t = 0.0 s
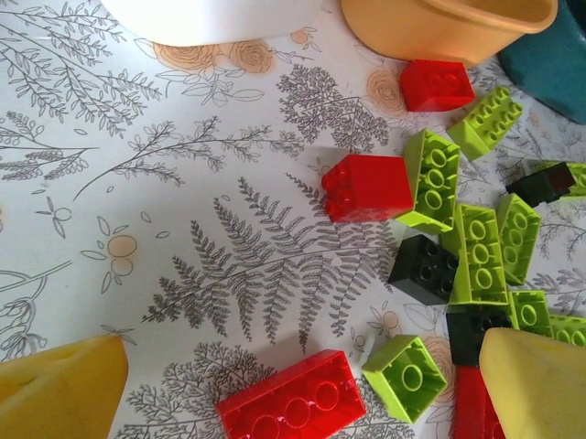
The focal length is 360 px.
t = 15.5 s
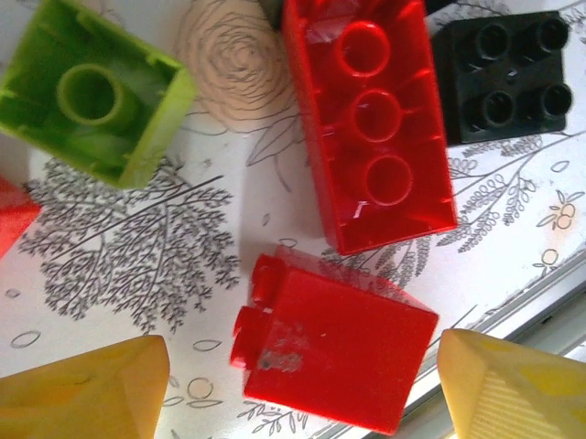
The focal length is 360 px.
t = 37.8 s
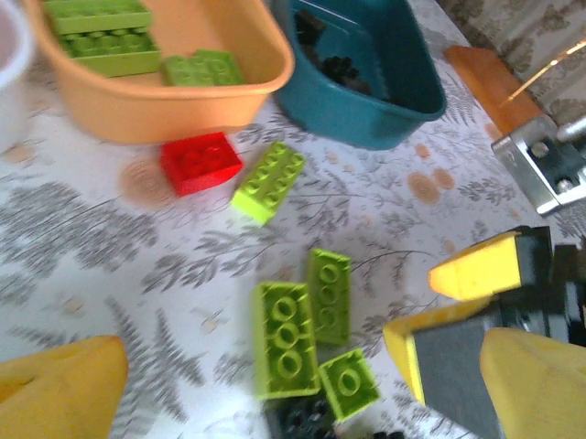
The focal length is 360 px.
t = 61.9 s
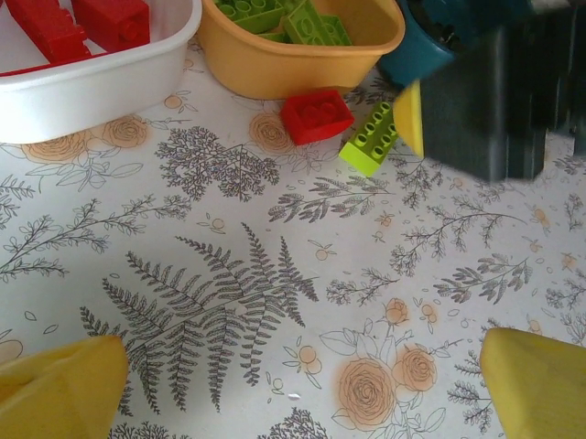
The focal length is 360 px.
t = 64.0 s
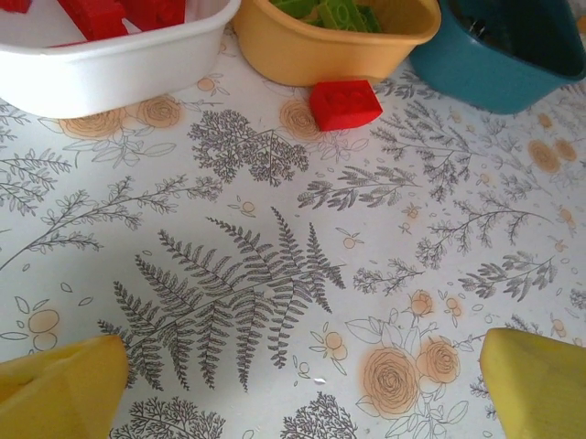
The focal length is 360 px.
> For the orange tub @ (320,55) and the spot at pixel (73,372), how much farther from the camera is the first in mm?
175 mm.
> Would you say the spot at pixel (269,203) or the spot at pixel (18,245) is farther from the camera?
The spot at pixel (269,203).
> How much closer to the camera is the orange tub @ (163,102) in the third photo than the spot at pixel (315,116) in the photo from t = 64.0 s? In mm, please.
72 mm.
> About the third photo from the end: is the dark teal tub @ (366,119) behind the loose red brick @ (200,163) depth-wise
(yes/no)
Yes.
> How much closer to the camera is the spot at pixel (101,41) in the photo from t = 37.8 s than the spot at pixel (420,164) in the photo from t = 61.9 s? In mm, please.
66 mm.
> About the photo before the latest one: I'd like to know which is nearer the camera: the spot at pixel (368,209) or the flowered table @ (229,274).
The flowered table @ (229,274).
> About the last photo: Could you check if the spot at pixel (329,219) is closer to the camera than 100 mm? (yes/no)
No.
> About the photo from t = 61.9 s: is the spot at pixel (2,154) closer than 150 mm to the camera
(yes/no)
No.
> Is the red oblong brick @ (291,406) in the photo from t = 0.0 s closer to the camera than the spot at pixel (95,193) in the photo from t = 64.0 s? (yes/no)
Yes.
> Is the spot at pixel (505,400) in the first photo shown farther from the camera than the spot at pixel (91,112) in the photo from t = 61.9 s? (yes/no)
No.
